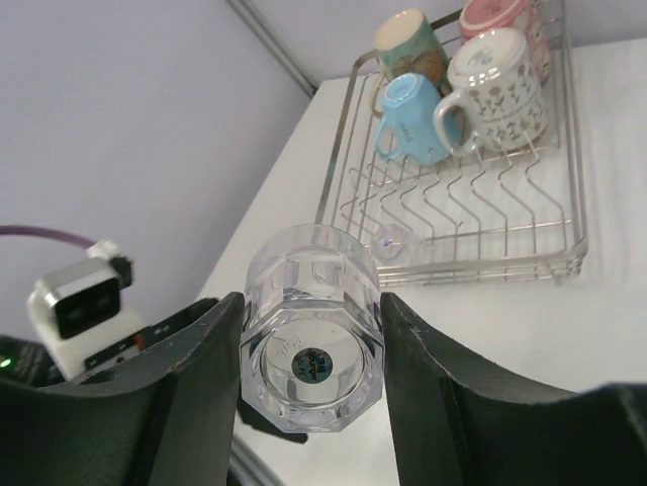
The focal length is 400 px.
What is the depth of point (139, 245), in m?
0.787
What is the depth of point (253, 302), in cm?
13.9
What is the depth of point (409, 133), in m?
0.530
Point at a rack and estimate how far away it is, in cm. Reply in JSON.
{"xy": [490, 217], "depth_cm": 50.5}
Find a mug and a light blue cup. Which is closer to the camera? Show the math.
Mug: at (492, 76), depth ≈ 42.2 cm
Light blue cup: at (409, 100), depth ≈ 50.0 cm
Compare the depths: 42.2 < 50.0
Answer: mug
